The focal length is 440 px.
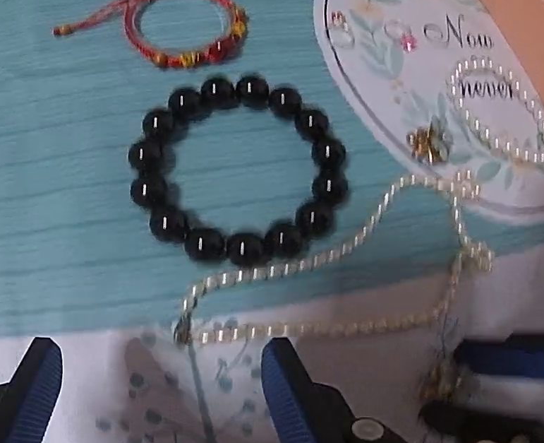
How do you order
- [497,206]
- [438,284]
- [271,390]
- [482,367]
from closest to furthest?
1. [271,390]
2. [482,367]
3. [438,284]
4. [497,206]

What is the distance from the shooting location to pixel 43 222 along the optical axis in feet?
0.523

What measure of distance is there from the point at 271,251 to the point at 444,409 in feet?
0.305

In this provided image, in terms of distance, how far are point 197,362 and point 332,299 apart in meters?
0.058

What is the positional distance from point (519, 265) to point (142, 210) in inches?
7.16

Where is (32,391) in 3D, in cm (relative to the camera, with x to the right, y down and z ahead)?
(-5.4, 4.1, 8.4)

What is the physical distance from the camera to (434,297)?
179 mm

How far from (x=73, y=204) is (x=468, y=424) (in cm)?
17.5

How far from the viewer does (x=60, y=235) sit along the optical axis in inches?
6.26

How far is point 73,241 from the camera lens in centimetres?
15.9

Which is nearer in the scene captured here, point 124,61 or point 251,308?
point 251,308

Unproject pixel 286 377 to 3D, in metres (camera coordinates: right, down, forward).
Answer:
(0.005, 0.038, 0.102)

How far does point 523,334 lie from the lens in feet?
0.475

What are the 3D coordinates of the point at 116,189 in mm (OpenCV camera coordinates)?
(-63, -13, 170)

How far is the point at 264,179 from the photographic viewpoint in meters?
0.183

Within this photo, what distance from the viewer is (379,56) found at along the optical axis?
8.70 inches

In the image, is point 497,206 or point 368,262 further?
point 497,206

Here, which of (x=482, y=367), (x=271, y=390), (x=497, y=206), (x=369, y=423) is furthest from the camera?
(x=497, y=206)

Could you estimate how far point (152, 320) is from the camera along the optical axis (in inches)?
6.10

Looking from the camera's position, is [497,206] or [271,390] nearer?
[271,390]

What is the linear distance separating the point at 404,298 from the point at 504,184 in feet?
0.299

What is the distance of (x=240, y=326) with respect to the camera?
16.0 centimetres

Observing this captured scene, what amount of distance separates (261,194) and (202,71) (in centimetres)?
6.9
